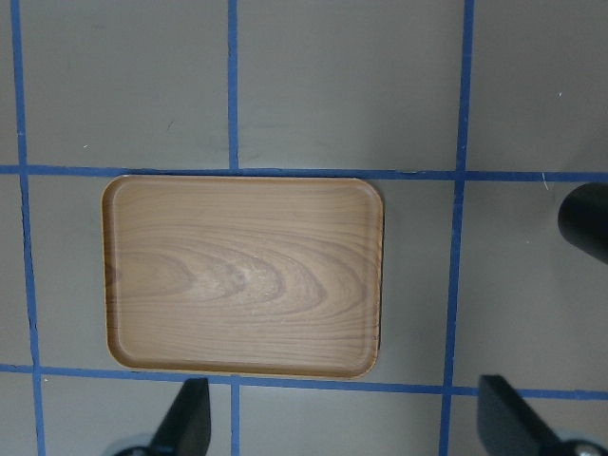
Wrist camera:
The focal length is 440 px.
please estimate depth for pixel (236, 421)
519mm.
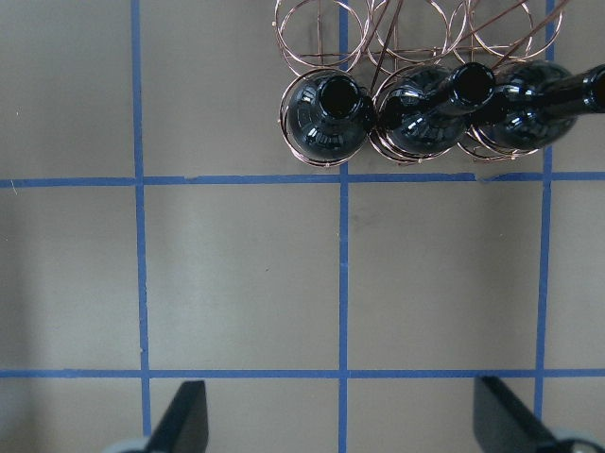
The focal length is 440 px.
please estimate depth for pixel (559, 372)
526mm.
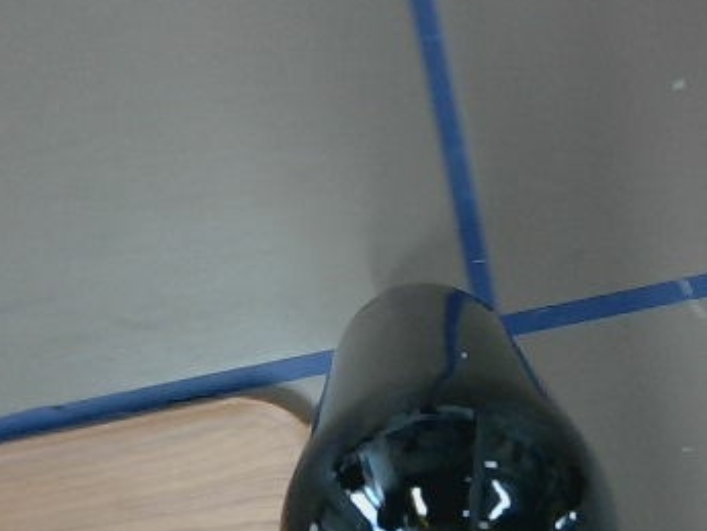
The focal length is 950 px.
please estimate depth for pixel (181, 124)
411mm.
